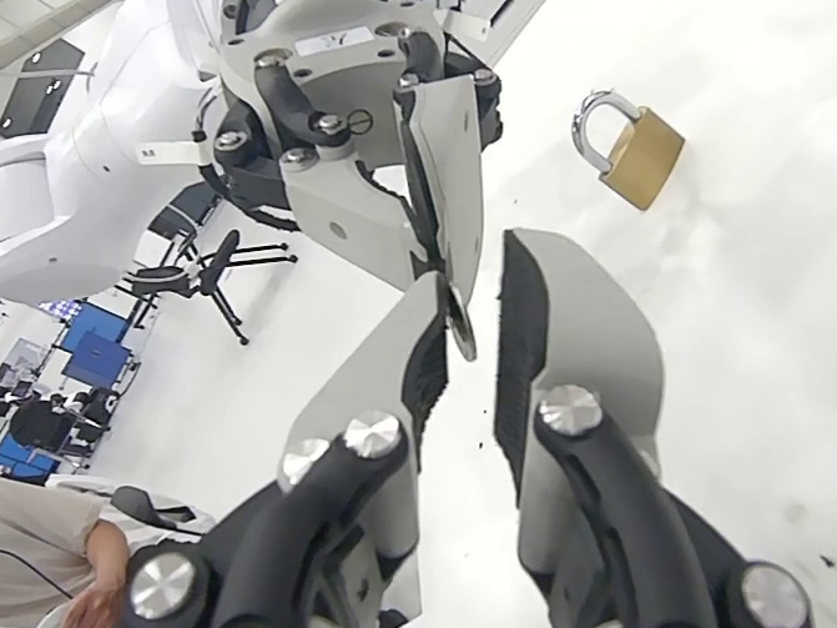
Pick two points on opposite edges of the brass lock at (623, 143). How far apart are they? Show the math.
Physical size ≈ 4.2 cm
Opposite edges: (599, 179), (648, 109)
Size in the image = sqrt((648 - 599)^2 + (179 - 109)^2) = 85 px
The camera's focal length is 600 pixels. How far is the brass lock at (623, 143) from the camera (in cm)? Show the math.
Distance = focal length * physical size / size in the image = 600 * 4.2 / 85 = 29.6 cm
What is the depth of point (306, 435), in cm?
9.0
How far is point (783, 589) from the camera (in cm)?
6.9
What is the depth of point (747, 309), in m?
0.231
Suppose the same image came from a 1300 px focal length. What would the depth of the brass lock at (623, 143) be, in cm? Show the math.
Distance = focal length * physical size / size in the image = 1300 * 4.2 / 85 = 64.2 cm
